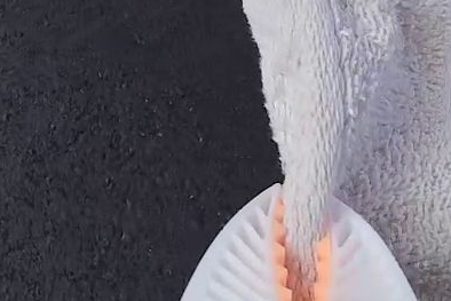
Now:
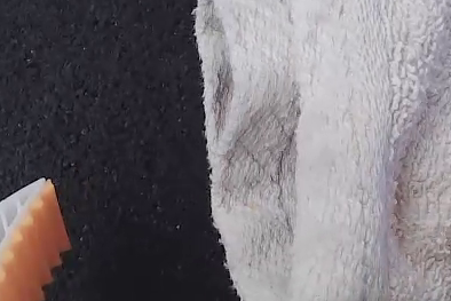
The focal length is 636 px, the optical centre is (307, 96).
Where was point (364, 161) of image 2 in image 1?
moved
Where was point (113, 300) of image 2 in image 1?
out of view
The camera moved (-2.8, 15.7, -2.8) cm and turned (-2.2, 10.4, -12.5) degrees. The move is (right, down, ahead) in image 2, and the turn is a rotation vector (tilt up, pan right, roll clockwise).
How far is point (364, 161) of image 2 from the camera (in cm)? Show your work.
In image 1: it moved, so can't triangulate
Depth ≈ 10.9 cm
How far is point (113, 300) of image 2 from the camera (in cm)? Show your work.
In image 1: out of view, so can't triangulate
Depth ≈ 12.5 cm
